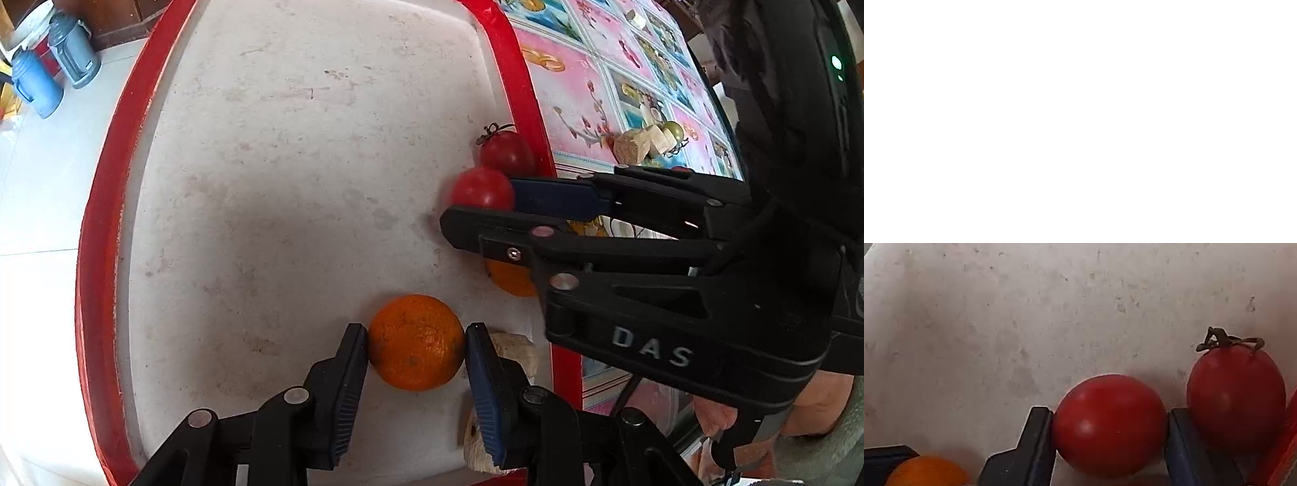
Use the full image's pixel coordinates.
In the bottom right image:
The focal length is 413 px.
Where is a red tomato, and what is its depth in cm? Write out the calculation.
Location: (1110, 424)
Edges: (1053, 425), (1165, 425)
Size in the image = 1165 − 1053 = 112 px
True size ≈ 3.1 cm
Distance = focal length × true size / size in the image = 413 × 3.1 / 112 = 11.4 cm
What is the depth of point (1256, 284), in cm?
13.9
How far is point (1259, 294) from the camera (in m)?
0.14
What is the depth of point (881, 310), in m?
0.17
